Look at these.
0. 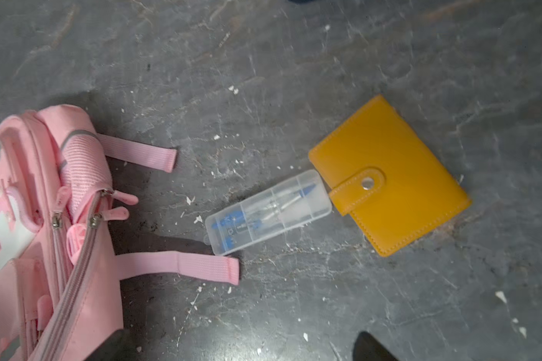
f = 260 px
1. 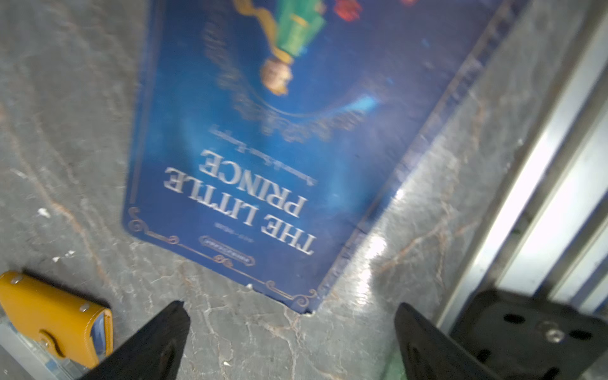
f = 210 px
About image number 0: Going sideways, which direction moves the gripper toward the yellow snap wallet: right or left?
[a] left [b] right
[b]
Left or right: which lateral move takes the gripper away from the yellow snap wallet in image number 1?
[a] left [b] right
[b]
